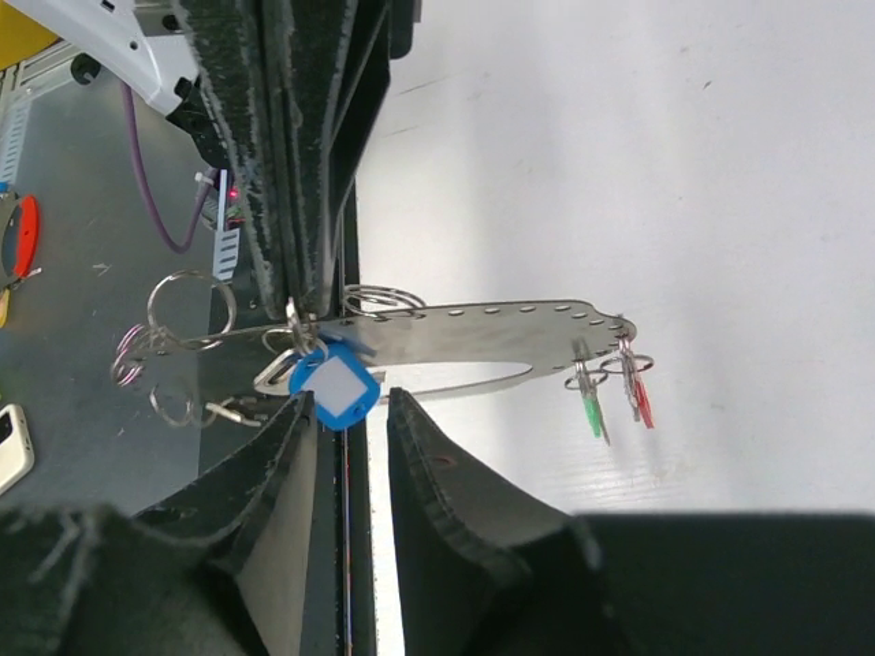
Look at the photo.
(1) For this frame, decide whether the end effector is aligned with the blue tag @ x=328, y=375 to within 20 mm.
(A) Yes (B) No
Solution: (A) Yes
(2) For this image, determine the depth of the blue tag @ x=328, y=375.
(A) 158 mm (B) 73 mm
Solution: (A) 158 mm
